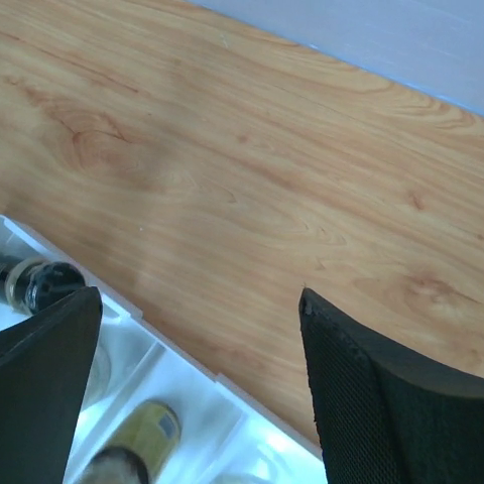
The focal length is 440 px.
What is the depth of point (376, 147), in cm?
35.7
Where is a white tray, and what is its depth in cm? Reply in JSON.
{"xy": [239, 441], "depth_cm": 32.8}
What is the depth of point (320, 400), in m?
0.12
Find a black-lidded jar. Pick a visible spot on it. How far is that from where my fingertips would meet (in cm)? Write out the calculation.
Where the fingertips would meet: pixel (195, 296), depth ~ 14.9 cm
Black-lidded jar: pixel (28, 282), depth ~ 27.0 cm
Ahead = object depth - fingertip depth = 27.0 - 14.9 = 12.1 cm
Right of the fingertips ~ -10.9 cm
Down from the fingertips ~ 0.8 cm
Total distance = sqrt(ahead**2 + right**2 + down**2) = sqrt(12.1**2 + (-10.9)**2 + 0.8**2) = 16.3 cm
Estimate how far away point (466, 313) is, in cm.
33.4
